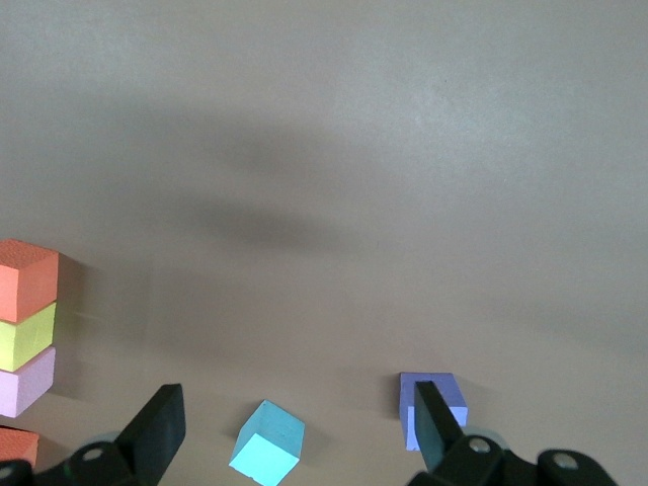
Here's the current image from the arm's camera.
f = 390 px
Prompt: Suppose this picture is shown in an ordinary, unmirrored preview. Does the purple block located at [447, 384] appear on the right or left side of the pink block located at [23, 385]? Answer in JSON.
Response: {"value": "right"}

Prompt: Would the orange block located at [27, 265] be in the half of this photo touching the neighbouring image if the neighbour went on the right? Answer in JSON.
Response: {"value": "no"}

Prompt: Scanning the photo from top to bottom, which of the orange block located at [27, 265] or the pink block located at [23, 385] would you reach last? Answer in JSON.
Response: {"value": "the pink block"}

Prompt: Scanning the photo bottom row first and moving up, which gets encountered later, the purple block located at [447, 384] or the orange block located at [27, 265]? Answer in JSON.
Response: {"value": "the orange block"}

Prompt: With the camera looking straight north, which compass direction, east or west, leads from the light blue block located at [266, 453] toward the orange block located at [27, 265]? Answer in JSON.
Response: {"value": "west"}

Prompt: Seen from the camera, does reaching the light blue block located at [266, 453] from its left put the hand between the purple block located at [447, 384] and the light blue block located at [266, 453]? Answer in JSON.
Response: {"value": "no"}

